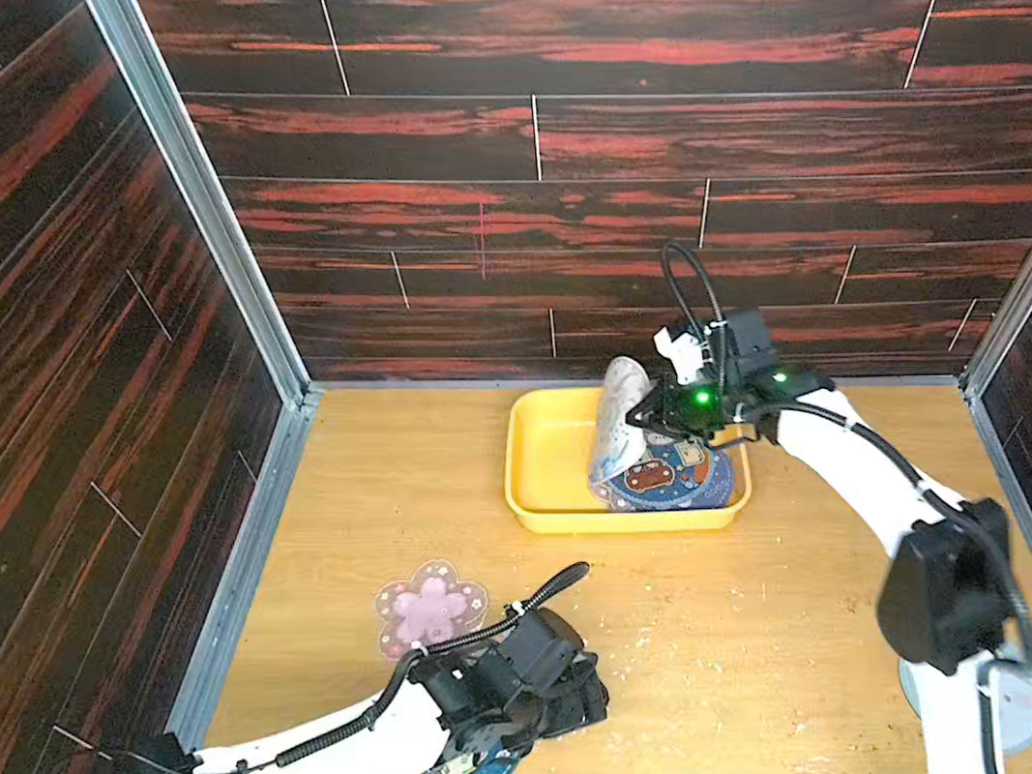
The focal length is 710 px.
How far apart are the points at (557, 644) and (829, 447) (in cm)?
30.5
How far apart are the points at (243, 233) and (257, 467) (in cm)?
36.6
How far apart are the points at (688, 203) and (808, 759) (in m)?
0.731
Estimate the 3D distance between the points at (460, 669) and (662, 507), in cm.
48.6
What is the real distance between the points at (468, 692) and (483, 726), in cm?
3.0
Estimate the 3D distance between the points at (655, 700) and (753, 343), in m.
0.455
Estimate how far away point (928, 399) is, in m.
1.205
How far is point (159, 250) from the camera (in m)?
0.894
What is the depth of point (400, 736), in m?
0.534
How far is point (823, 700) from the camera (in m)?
0.882
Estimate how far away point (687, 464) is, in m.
1.088
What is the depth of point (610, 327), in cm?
115.5
